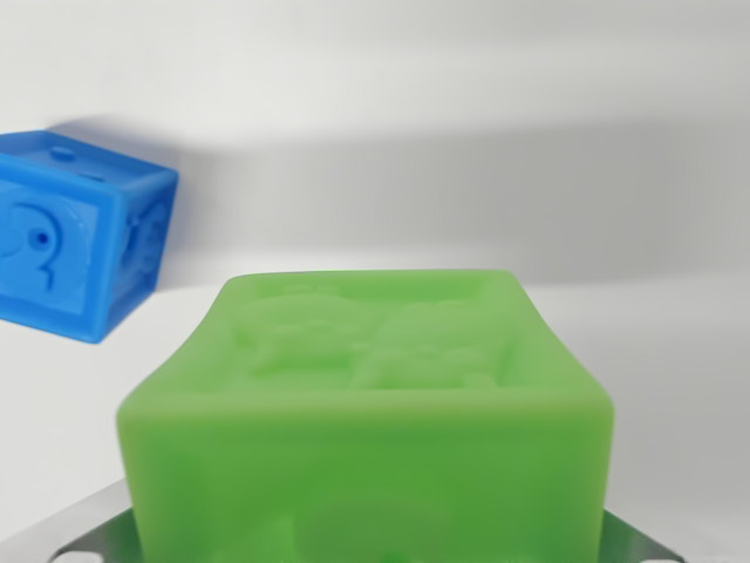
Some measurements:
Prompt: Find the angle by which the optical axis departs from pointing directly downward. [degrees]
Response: Roughly 16 degrees.

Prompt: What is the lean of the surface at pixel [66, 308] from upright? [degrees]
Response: Roughly 85 degrees.

